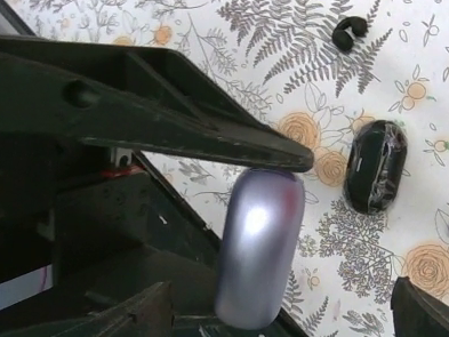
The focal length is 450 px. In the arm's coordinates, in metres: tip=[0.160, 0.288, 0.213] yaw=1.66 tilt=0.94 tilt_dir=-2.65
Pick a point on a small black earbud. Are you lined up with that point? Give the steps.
Small black earbud: at (357, 24)
Spot straight below the gripper: (416, 252)
Error right in the picture ≈ -0.041 m
Error up in the picture ≈ 0.165 m
Picture right, in the arm's axes = (cos(yaw), sin(yaw)) = (cos(1.66), sin(1.66)) = (-0.089, 0.996)
Picture up, in the arm's axes = (-sin(yaw), cos(yaw)) = (-0.996, -0.089)
Move = error right · picture right + error up · picture up = -0.041 · (-0.089, 0.996) + 0.165 · (-0.996, -0.089) = (-0.161, -0.056) m
Goal = tip + move = (0.160, 0.288) + (-0.161, -0.056) = (-0.001, 0.232) m
Length of the move = √((-0.161)² + (-0.056)²) = 0.170 m
Lined up (within 0.02 m)? 0.170 ≥ 0.02, so no
